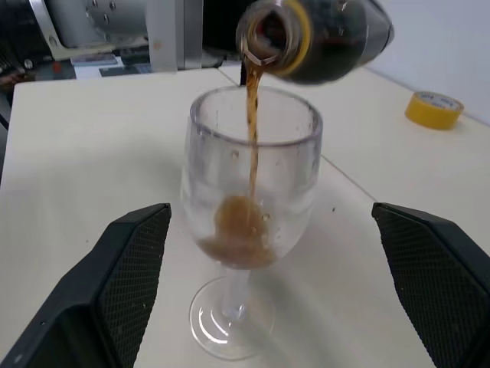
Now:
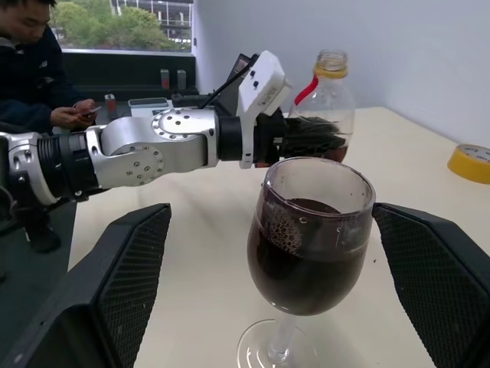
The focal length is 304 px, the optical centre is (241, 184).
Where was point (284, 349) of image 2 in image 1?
[239, 305]
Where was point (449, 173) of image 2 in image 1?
[407, 121]
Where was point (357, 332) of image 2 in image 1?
[314, 281]
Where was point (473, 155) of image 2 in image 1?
[429, 102]
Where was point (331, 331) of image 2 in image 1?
[288, 283]
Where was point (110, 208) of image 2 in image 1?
[45, 173]
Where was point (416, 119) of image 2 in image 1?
[375, 70]
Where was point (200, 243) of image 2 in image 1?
[148, 204]
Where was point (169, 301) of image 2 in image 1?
hidden
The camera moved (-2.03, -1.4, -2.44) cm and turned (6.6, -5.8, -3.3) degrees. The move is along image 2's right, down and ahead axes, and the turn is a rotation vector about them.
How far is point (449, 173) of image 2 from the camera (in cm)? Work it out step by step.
Same point in image 1: (407, 121)
Lens distortion: small
Without the rotation = (407, 121) rotated by (-6.6, 5.8, 3.3) degrees = (449, 165)
Disparity in y = 165 - 173 = -8 px, too small to triangulate
Estimated depth: about 55.4 cm
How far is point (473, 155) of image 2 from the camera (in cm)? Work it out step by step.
Same point in image 1: (429, 102)
Lens distortion: small
Without the rotation = (429, 102) rotated by (-6.6, 5.8, 3.3) degrees = (473, 146)
Disparity in y = 146 - 155 = -9 px, too small to triangulate
Estimated depth: about 54.1 cm
